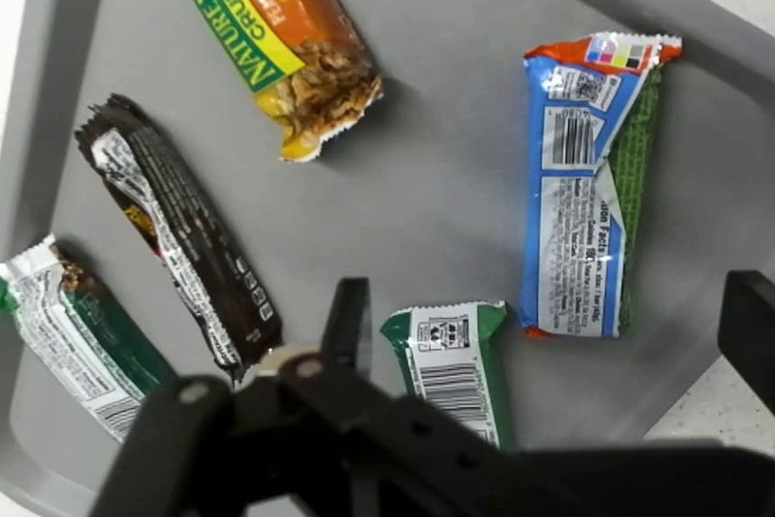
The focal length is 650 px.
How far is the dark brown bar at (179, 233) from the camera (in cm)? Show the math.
Real span ≈ 3.2 cm
Edge pixels: (153, 251), (218, 209)
Span in the image = √((218 - 153)² + (251 - 209)²) = 77 px
Depth = focal length × real span / span in the image = 650 × 3.2 / 77 = 27.0 cm
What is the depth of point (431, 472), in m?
0.081
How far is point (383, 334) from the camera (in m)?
0.293
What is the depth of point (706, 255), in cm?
26.5
